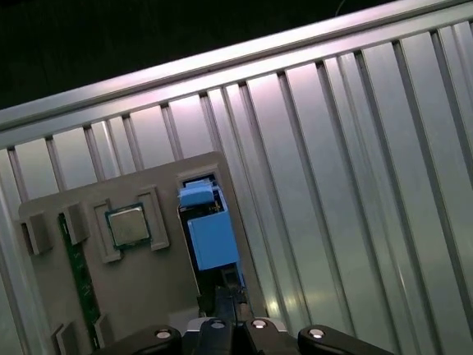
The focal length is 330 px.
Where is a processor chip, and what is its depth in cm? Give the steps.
Location: (126, 221)
Opposite edges: (123, 208), (133, 245)
Size in pixels = sqrt((133 - 123)**2 + (245 - 208)**2) = 38 px
Actual size ~ 3.5 cm
Depth = focal length * actual size / size in pixels = 330 * 3.5 / 38 = 30.4 cm
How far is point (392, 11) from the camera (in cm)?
31.6
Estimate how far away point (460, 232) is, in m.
0.32
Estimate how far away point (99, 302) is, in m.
0.31
